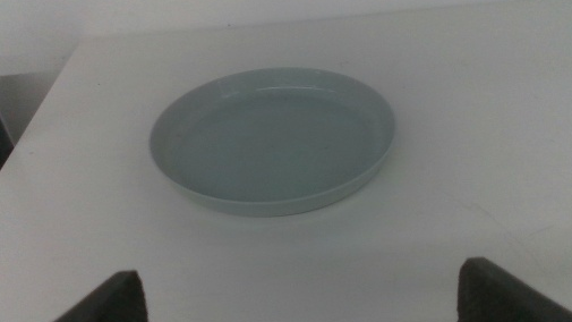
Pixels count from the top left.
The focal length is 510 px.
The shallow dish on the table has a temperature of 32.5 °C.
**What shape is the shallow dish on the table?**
The dish is round.

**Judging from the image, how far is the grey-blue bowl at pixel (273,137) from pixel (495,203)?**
17.1 cm

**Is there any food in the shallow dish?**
No, it's empty.

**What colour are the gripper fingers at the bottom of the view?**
Black or very dark

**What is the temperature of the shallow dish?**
32.5 °C

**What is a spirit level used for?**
A spirit level is used to check whether a surface is perfectly horizontal or vertical.

